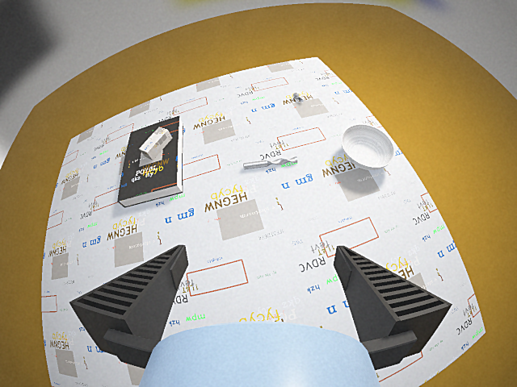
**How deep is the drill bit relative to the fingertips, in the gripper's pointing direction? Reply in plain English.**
The approach depth from the fingertips to the drill bit is about 293 mm.

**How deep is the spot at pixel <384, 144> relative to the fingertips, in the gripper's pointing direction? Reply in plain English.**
The approach depth from the fingertips to the spot at pixel <384, 144> is about 289 mm.

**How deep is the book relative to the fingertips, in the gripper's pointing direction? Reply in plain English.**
The approach depth from the fingertips to the book is about 285 mm.

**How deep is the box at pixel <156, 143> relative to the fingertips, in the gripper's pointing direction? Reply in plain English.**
The approach depth from the fingertips to the box is about 308 mm.

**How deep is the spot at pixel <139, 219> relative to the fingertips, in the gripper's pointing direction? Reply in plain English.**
The approach depth from the fingertips to the spot at pixel <139, 219> is about 239 mm.

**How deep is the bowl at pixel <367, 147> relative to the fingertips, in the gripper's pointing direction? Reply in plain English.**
The approach depth from the fingertips to the bowl is about 309 mm.

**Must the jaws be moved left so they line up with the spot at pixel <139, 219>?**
Yes

